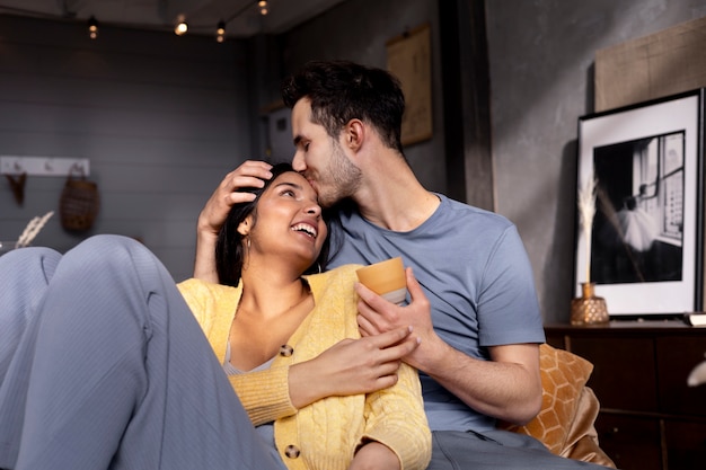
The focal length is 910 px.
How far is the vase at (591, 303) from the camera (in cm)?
380.3
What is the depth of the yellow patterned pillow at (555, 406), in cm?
240.6
